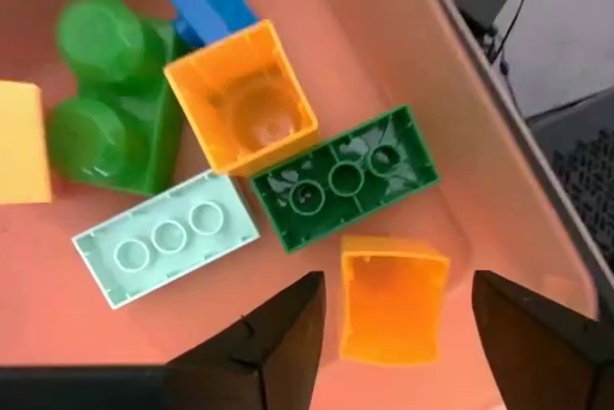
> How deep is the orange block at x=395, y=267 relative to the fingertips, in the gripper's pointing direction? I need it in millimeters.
14 millimeters.
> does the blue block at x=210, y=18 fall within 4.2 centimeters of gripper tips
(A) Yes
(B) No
(B) No
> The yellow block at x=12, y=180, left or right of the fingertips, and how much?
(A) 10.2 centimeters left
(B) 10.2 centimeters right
(A) 10.2 centimeters left
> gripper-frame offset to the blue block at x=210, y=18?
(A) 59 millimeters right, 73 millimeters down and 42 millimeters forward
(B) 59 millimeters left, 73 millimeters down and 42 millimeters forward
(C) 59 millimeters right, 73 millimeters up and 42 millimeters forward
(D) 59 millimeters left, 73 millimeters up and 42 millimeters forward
(D) 59 millimeters left, 73 millimeters up and 42 millimeters forward
